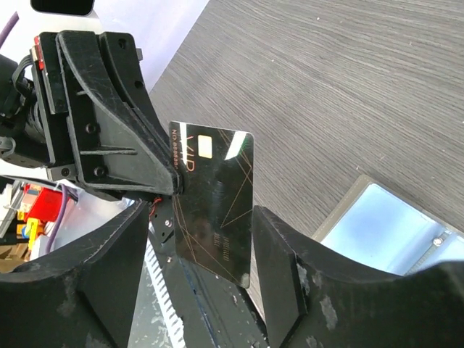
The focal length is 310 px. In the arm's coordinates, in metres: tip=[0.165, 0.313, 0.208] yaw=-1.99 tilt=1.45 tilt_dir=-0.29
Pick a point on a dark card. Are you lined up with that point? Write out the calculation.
Dark card: at (213, 150)
Where the gripper would land, going straight down: (219, 219)
Offset right in the picture ≈ 0.015 m
Offset up in the picture ≈ 0.026 m
Picture right, in the arm's axes = (cos(yaw), sin(yaw)) = (cos(-1.99), sin(-1.99)) = (-0.407, -0.913)
Picture up, in the arm's axes = (-sin(yaw), cos(yaw)) = (0.913, -0.407)
Move = offset right × picture right + offset up × picture up = 0.015 × (-0.407, -0.913) + 0.026 × (0.913, -0.407) = (0.018, -0.024) m
Target = tip + move = (0.165, 0.313) + (0.018, -0.024) = (0.183, 0.289) m
Length of the move = √(0.018² + (-0.024)²) = 0.030 m
Lined up (within 0.02 m)? 0.030 ≥ 0.02, so no
